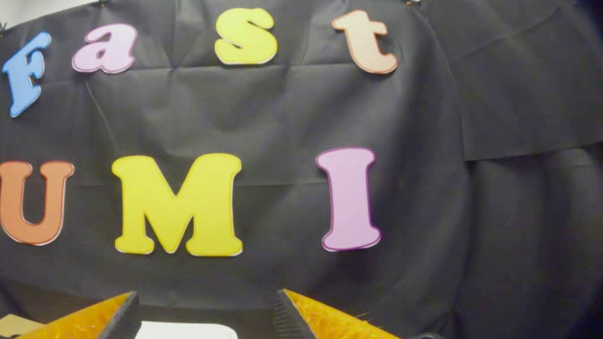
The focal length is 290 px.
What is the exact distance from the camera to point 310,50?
79.8 cm

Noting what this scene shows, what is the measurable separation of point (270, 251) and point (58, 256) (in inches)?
23.87

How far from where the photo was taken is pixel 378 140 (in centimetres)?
75.5

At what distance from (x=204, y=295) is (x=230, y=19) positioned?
941 mm

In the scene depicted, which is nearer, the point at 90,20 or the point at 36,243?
the point at 36,243

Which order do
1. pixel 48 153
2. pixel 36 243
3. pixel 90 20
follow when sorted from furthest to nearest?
pixel 90 20
pixel 48 153
pixel 36 243

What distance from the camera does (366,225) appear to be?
0.711 meters

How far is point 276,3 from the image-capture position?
81.7cm

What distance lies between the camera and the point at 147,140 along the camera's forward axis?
0.656m

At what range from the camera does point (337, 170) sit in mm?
726

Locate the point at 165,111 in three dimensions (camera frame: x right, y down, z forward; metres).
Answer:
(-0.365, -0.188, 0.689)

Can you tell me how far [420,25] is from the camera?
0.848 meters

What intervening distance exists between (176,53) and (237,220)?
23.40 inches

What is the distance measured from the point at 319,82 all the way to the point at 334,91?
5.3 cm

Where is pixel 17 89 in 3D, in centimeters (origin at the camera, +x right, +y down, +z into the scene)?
(-92.9, -34.2, 53.7)

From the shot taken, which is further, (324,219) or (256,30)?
(256,30)

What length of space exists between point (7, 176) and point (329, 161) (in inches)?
38.59

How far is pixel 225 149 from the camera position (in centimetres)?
70.4

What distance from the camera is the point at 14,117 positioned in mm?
530

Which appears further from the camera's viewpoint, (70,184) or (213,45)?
(213,45)

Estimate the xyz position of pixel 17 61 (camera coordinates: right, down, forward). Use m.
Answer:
(-0.985, -0.495, 0.544)

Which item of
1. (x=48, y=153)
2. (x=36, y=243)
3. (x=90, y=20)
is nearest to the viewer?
(x=36, y=243)

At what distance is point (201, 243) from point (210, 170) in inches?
8.39
